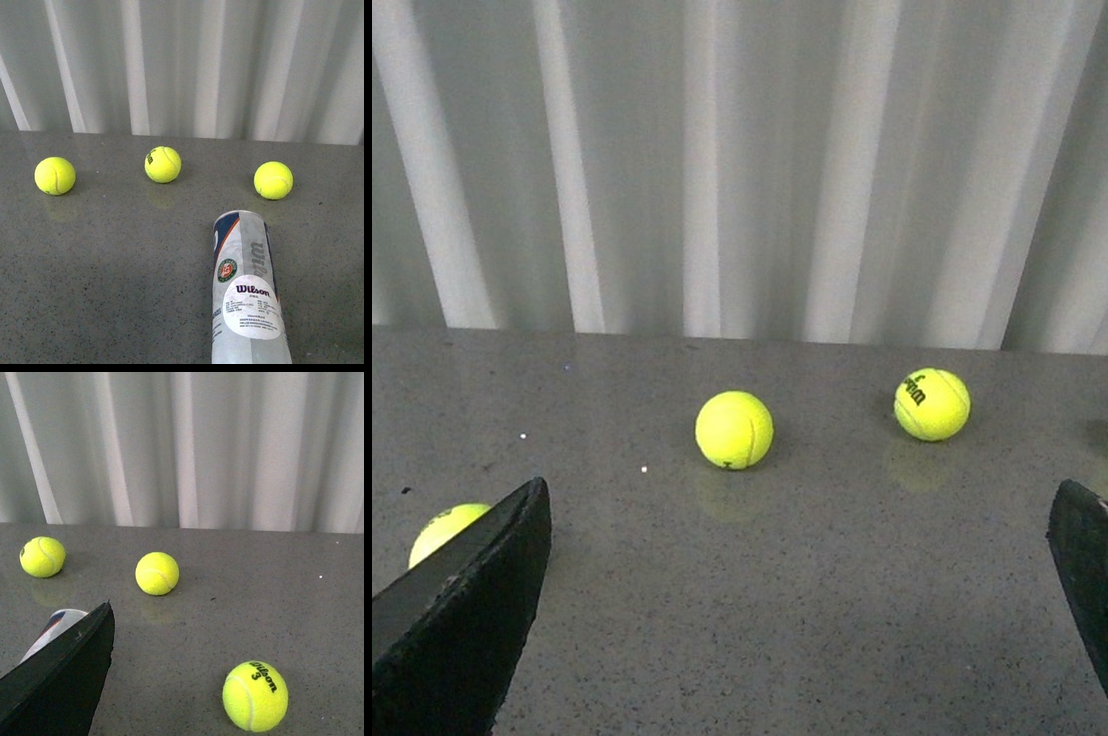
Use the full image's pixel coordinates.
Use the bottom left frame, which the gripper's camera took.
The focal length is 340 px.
gripper-frame in-plane end effector move to the yellow ball near <255, 696> ... Right 0.024 m, then down 0.224 m.
forward gripper travel left to the yellow ball near <255, 696> ... 0.128 m.
